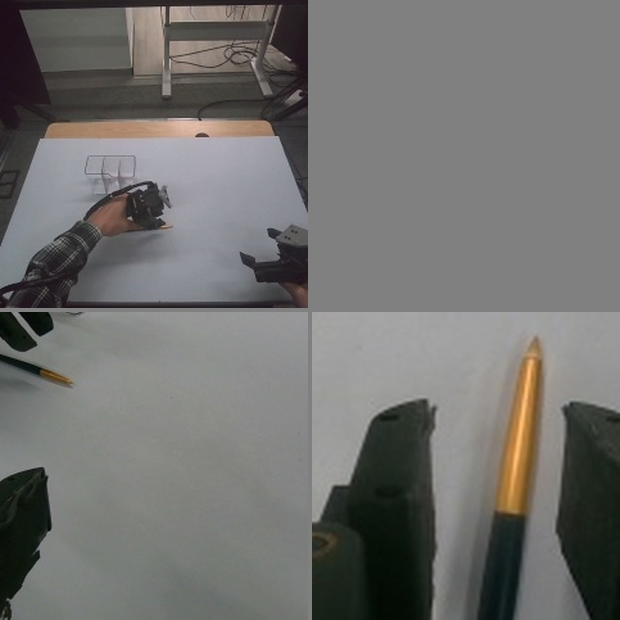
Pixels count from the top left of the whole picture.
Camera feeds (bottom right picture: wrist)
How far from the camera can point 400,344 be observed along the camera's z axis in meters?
0.15

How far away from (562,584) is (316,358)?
7.9 cm

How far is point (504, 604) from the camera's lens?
135 millimetres

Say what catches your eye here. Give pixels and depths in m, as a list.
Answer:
- pen [504, 581]: 0.135 m

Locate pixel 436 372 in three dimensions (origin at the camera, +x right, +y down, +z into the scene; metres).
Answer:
(-0.007, -0.022, 0.145)

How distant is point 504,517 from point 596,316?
0.05 m

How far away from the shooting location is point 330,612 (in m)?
0.07

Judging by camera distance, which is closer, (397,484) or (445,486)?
(397,484)

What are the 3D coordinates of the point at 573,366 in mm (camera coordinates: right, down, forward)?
(25, -23, 144)

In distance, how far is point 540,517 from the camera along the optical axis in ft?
0.46

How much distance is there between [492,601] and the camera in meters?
0.14

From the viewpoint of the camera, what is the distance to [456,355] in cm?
14.6

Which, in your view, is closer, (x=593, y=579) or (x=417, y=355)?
(x=593, y=579)

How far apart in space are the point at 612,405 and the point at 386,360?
54 mm

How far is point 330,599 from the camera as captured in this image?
68mm

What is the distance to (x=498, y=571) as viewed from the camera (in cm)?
13.5
